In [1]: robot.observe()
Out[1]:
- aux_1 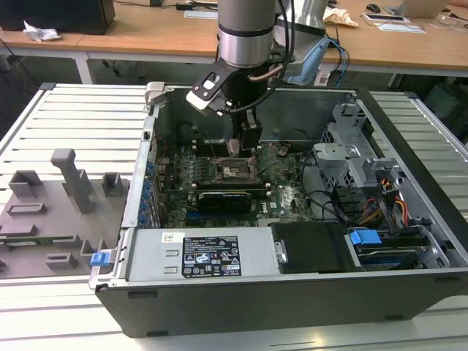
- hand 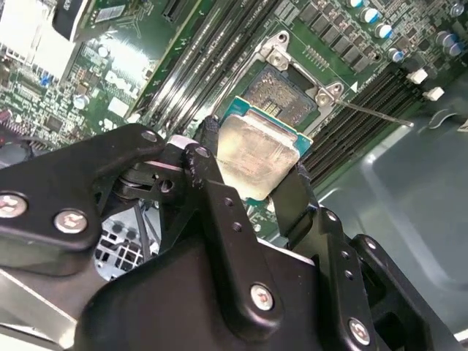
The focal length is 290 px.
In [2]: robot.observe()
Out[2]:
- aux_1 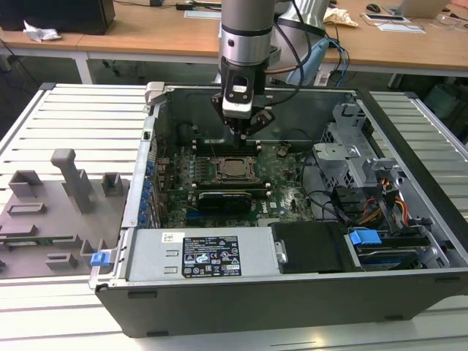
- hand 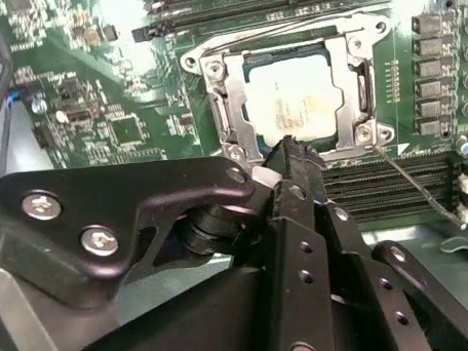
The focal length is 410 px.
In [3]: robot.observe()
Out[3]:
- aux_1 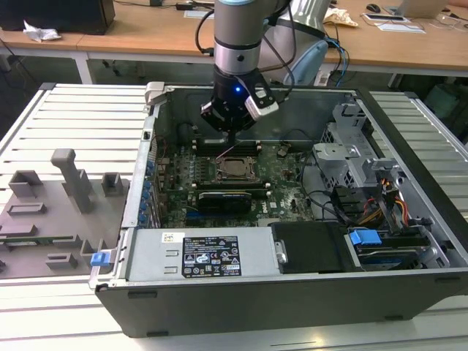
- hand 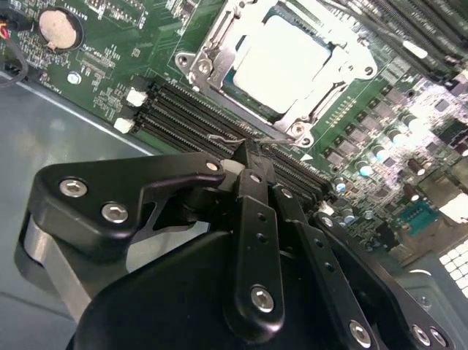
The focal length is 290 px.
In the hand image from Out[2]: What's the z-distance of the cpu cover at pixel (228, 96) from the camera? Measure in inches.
Looks like 8.2 in.
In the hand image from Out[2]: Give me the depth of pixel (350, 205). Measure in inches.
I'd estimate 9.2 in.
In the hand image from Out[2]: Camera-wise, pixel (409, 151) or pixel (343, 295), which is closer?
It's pixel (343, 295).
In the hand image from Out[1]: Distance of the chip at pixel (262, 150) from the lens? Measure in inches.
I'd say 5.6 in.
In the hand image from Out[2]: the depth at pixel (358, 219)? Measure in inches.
Around 9.4 in.
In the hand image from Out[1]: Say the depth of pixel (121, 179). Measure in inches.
3.9 in, roughly.
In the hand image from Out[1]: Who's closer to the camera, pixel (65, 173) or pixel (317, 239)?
Should be pixel (65, 173).
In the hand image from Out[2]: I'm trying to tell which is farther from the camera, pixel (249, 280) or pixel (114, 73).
Pixel (114, 73) is deeper.
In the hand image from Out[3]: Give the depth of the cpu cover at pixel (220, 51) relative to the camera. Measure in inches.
6.3 in.
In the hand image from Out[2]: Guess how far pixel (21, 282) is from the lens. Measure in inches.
It's 2.7 in away.
